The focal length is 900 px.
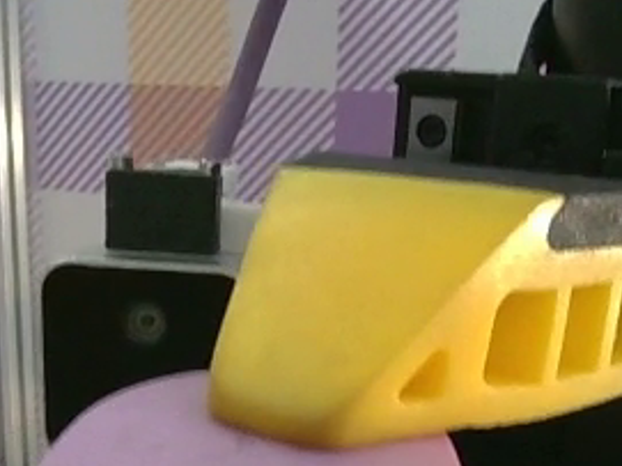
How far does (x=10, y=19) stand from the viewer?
76.5 centimetres

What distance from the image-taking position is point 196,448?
0.079 meters

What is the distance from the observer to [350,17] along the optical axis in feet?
2.200

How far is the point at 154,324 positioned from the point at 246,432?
9.4 centimetres

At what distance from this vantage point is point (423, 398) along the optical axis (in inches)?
3.29

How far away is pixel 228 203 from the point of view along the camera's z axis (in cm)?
18.6

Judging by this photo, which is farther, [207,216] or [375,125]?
[375,125]

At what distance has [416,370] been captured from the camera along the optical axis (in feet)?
0.282

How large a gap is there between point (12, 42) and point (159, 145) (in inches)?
5.88

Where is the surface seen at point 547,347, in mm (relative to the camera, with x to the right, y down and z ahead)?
(25, 12, 93)

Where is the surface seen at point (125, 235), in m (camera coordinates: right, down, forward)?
(-0.037, 0.001, 0.183)

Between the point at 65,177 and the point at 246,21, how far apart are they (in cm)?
20.8

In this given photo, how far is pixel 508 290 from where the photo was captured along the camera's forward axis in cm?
8.8

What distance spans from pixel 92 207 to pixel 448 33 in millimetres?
326

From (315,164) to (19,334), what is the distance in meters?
0.740

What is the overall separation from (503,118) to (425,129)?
0.053 feet

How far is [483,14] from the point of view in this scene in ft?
2.080

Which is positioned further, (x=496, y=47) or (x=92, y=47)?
(x=92, y=47)

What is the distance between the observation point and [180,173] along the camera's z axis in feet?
0.594

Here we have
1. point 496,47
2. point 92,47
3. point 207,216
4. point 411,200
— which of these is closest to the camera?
point 411,200

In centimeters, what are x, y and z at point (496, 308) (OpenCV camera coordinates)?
(2.0, 0.8, 9.4)

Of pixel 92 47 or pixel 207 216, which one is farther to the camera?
pixel 92 47

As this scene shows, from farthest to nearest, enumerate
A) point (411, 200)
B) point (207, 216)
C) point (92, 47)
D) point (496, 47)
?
point (92, 47) → point (496, 47) → point (207, 216) → point (411, 200)
